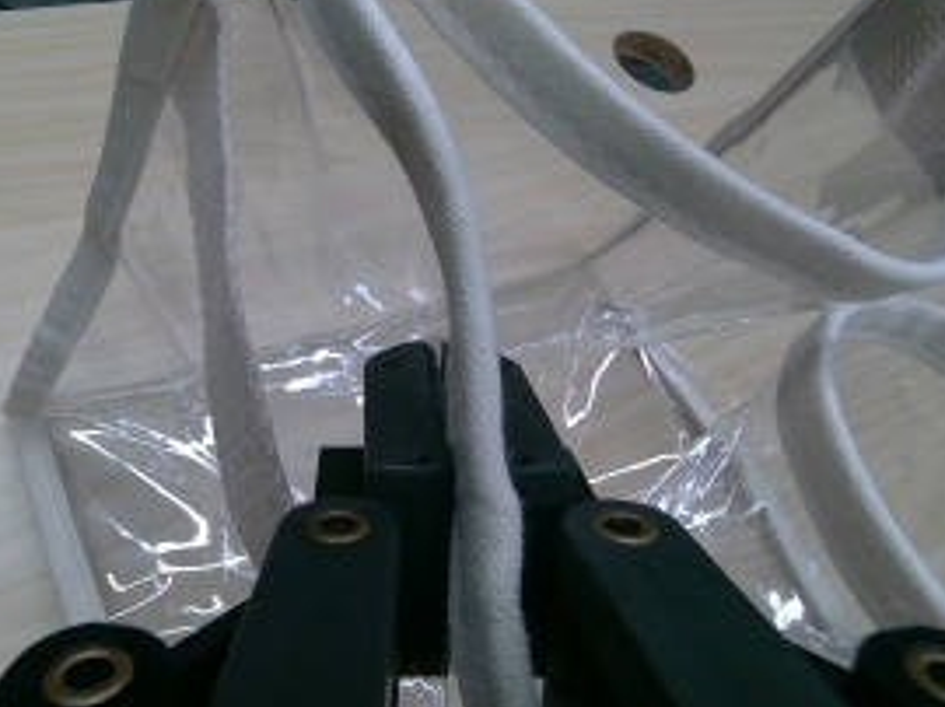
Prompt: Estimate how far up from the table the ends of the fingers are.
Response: 154 mm.

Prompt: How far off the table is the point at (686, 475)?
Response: 0 mm.

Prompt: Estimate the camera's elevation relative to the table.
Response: 253 mm.

